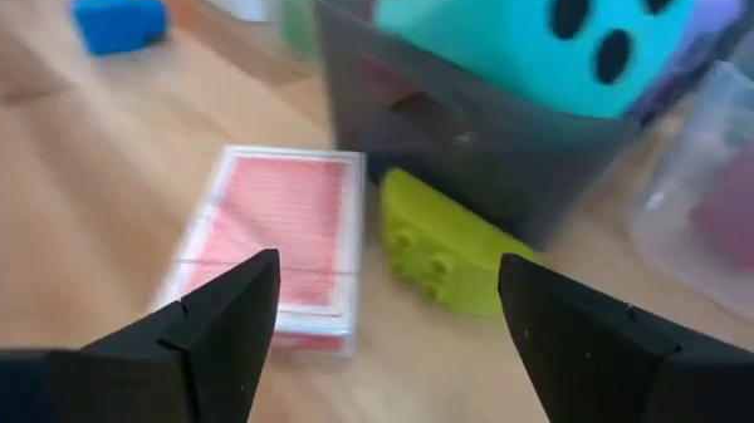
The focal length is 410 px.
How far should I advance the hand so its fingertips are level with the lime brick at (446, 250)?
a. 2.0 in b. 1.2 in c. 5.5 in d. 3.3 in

b

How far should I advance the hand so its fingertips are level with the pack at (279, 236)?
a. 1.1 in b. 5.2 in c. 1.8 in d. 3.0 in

c

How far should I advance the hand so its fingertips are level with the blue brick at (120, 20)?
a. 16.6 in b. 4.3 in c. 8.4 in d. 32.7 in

c

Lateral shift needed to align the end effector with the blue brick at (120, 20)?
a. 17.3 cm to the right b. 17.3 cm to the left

b

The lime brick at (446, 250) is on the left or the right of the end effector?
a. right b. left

a

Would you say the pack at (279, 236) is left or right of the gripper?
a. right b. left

b

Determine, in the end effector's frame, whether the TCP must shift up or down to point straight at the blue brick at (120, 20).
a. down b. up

b

